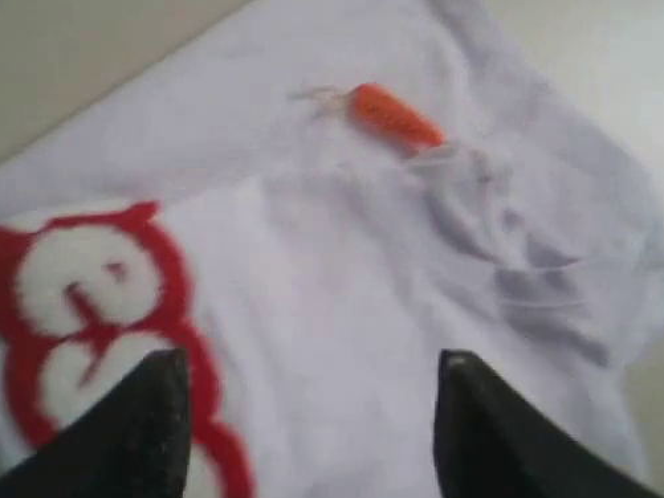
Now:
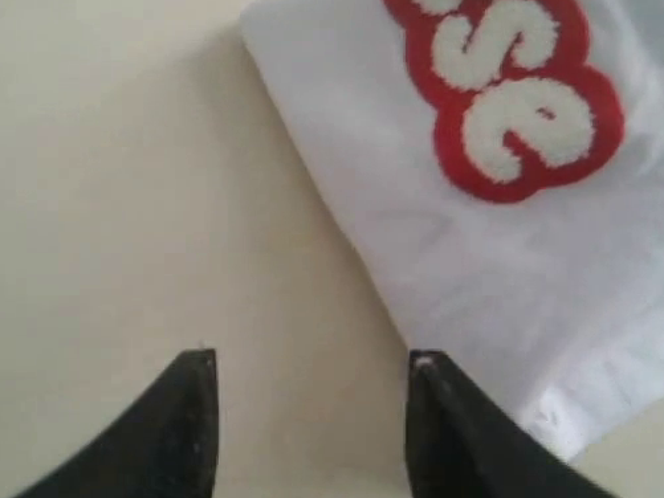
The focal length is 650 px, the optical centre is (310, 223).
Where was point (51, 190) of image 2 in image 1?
out of view
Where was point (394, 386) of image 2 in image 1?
out of view
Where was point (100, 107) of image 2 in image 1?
out of view
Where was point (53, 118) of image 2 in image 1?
out of view
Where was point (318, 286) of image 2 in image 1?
out of view
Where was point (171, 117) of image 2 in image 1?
out of view
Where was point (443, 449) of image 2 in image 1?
on the gripper
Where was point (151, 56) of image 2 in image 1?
out of view
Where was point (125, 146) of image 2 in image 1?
out of view
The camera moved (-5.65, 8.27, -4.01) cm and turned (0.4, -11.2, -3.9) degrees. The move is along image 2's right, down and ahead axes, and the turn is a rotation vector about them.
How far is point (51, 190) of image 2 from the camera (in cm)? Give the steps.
Same point in image 1: out of view, so can't triangulate
Depth by eye ≈ 30.3 cm
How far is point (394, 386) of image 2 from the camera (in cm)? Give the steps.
Same point in image 1: out of view, so can't triangulate
Depth by eye ≈ 29.5 cm
